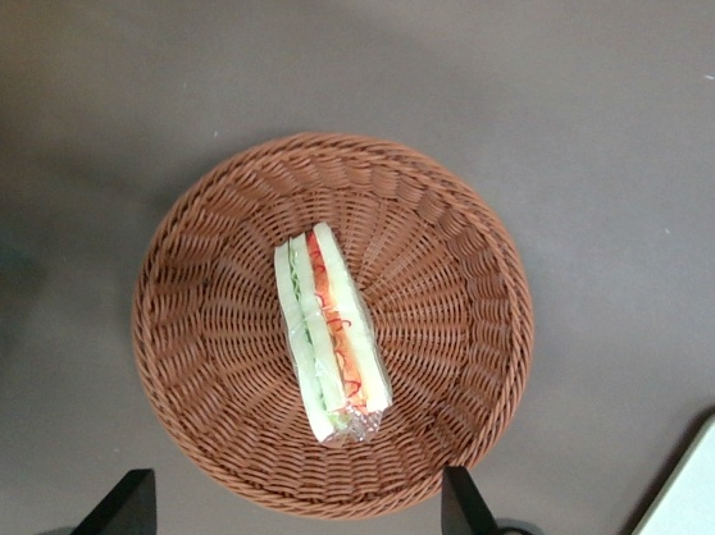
Input: how far away is pixel x=218, y=370 from the camera in this shot
(in cm)
Output: about 41.1 centimetres
Input: which one closer to camera, the basket at pixel x=214, y=338 or the sandwich at pixel x=331, y=338?
Output: the sandwich
Input: Compare pixel x=136, y=352 with pixel x=30, y=504: which one is closer to the camera?
Output: pixel x=136, y=352
Input: Can you tell how far pixel x=39, y=170 is from the camera, in cm?
Output: about 40.1 centimetres
Input: Along the viewing direction, how far away is pixel x=422, y=280, in cm?
Output: about 39.0 centimetres
Input: For the log: distance between the sandwich at pixel x=331, y=338 and the basket at pixel x=214, y=338, in cm?
Output: about 13.6 centimetres
